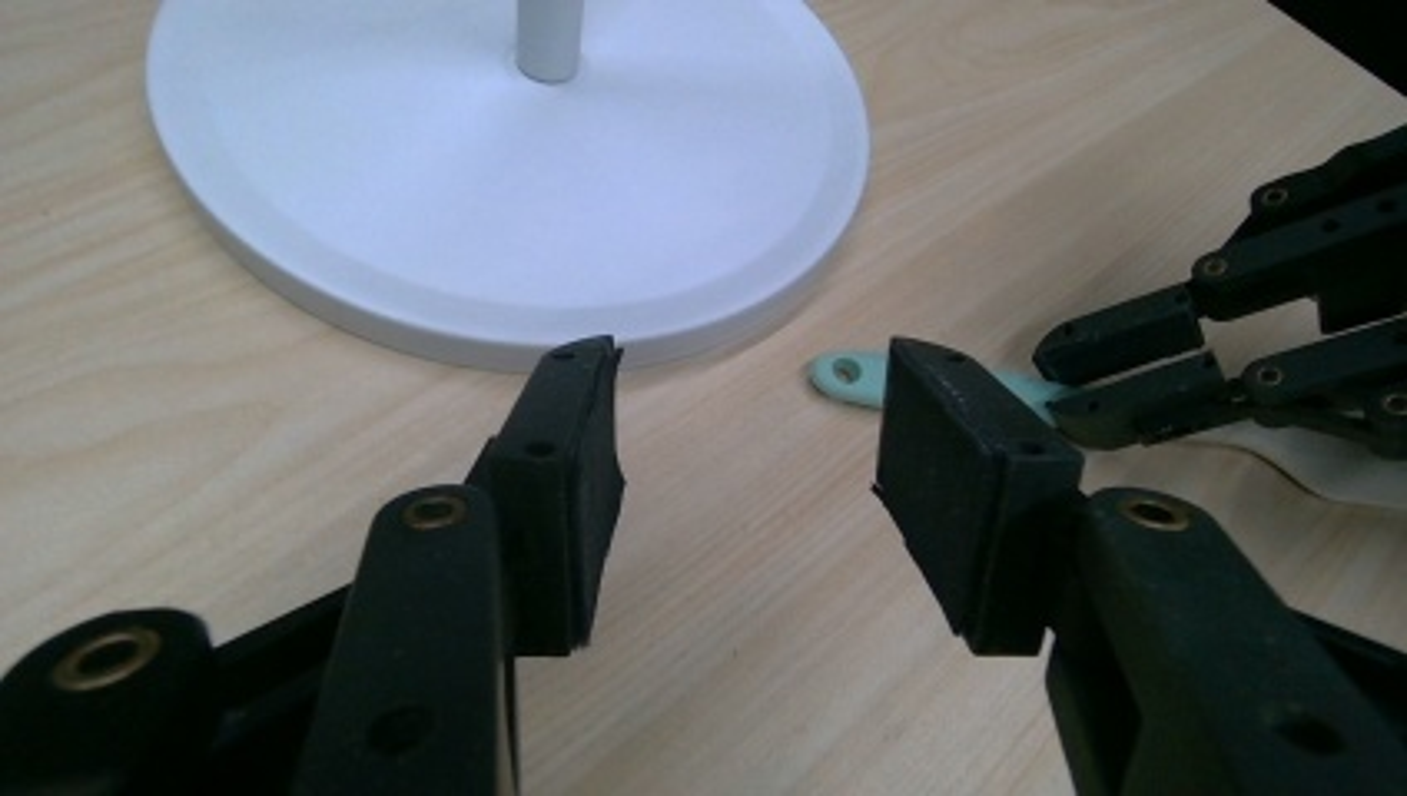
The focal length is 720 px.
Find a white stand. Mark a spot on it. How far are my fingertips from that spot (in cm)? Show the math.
Where the fingertips would meet: at (767, 411), depth ≈ 11.2 cm
White stand: at (486, 210), depth ≈ 18.8 cm
Forward = object depth - fingertip depth = 18.8 - 11.2 = 7.6 cm
Right of the fingertips ≈ -6.7 cm
Down from the fingertips ≈ -5.1 cm
Distance = √(forward² + right² + down²) = √(7.6² + (-6.7)² + (-5.1)²) = 11.3 cm
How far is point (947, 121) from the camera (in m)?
0.269
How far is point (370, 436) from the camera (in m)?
0.163
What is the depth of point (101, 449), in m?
0.149
